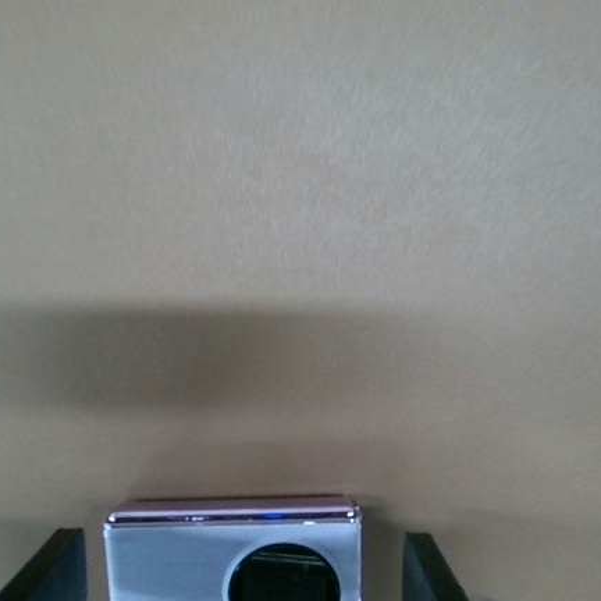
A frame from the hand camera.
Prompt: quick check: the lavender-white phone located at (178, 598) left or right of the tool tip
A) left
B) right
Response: A

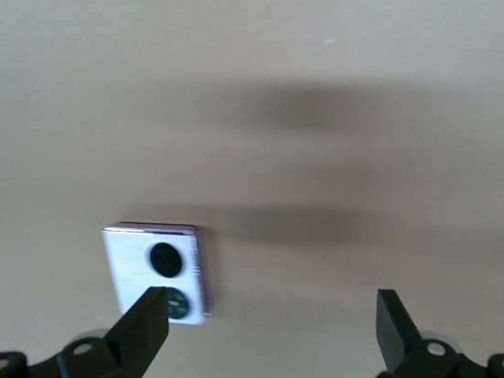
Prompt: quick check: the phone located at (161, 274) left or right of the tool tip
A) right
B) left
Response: B

